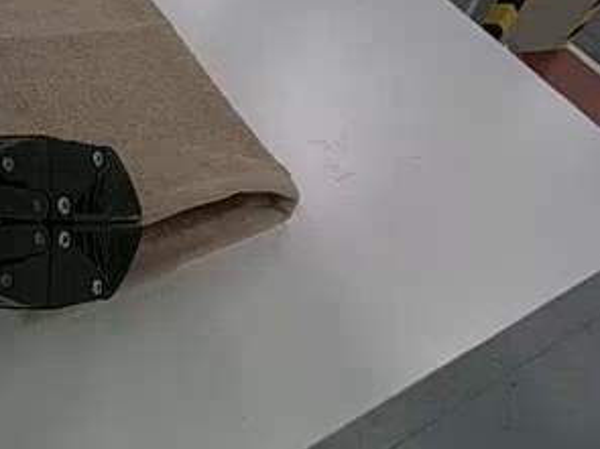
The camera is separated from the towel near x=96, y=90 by 11.1 inches.
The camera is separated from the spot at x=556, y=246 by 12.8 inches.
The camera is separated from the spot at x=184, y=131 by 11.0 inches.
